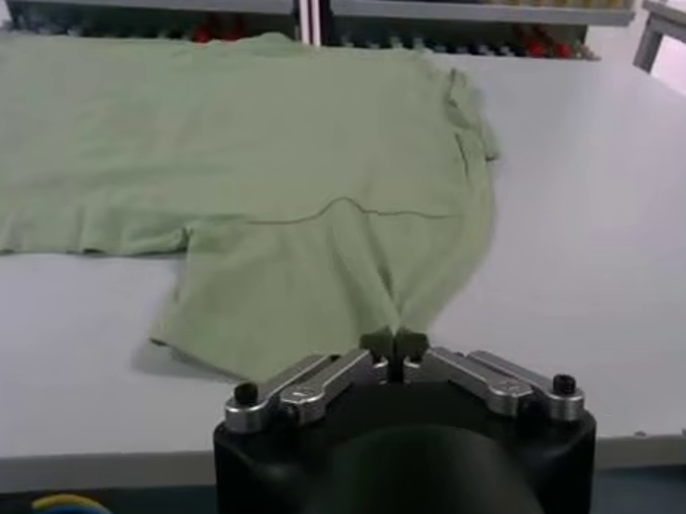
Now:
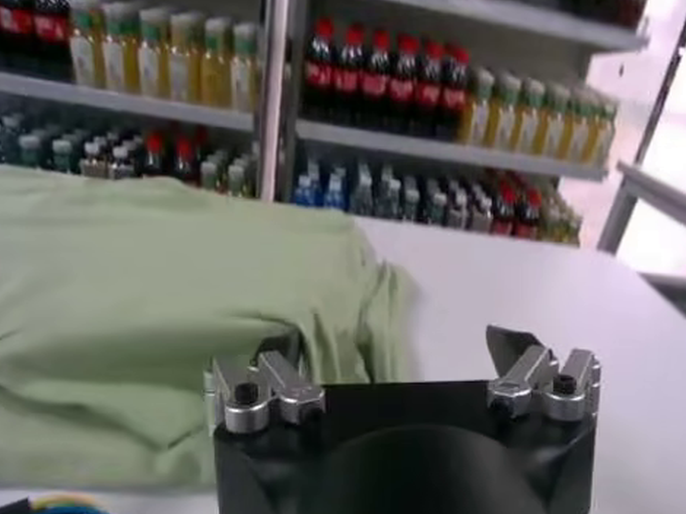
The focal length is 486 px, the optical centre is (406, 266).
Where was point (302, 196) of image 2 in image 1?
hidden
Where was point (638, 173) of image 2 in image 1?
[662, 7]
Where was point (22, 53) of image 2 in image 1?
out of view
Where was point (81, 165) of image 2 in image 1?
hidden
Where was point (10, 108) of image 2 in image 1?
[69, 22]
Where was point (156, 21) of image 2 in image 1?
out of view
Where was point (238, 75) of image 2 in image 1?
out of view
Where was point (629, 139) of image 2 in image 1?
out of view
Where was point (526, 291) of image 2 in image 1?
[558, 87]
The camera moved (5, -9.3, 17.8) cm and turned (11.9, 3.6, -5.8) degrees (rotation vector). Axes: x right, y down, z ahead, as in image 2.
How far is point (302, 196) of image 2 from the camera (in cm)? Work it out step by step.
In image 1: hidden, so can't triangulate
Estimated depth ≈ 133.6 cm
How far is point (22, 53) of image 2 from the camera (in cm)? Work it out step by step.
In image 1: out of view, so can't triangulate
Estimated depth ≈ 114.9 cm
